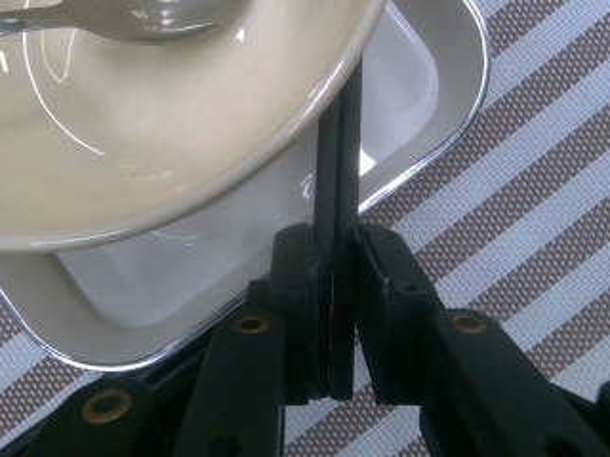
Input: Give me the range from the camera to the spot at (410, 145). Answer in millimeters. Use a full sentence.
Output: The distance between the camera and the spot at (410, 145) comes out to 127mm.
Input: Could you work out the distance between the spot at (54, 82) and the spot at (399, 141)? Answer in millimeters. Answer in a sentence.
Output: A straight line from the spot at (54, 82) to the spot at (399, 141) would be 103mm long.
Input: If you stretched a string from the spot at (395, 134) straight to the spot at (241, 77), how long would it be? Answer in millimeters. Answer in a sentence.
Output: In the real scene, the spot at (395, 134) and the spot at (241, 77) are separated by 50mm, point to point.
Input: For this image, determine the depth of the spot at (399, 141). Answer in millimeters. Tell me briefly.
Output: The spot at (399, 141) is at a depth of 129mm.
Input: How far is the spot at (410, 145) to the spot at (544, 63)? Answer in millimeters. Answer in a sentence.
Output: The 3D distance between the spot at (410, 145) and the spot at (544, 63) comes to 53mm.
